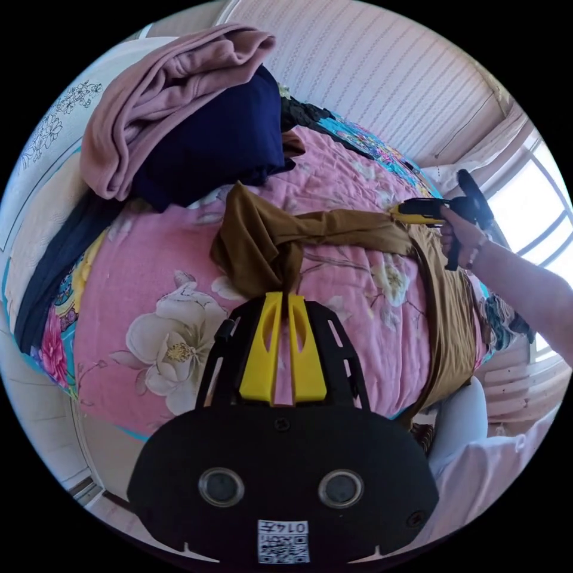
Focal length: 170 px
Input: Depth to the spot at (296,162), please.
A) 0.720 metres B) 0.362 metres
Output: B) 0.362 metres
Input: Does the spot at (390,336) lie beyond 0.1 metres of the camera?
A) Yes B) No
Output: A) Yes
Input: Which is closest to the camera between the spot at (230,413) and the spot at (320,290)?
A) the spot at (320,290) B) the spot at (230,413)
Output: B) the spot at (230,413)
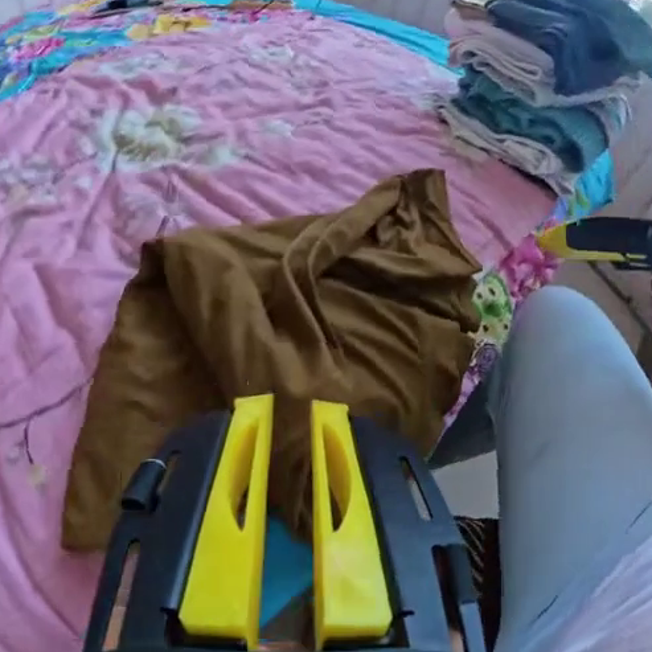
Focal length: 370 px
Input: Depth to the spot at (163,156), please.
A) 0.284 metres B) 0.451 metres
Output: B) 0.451 metres
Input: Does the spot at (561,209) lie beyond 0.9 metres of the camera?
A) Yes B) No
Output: B) No
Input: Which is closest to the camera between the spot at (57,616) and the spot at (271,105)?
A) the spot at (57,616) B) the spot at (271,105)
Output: A) the spot at (57,616)
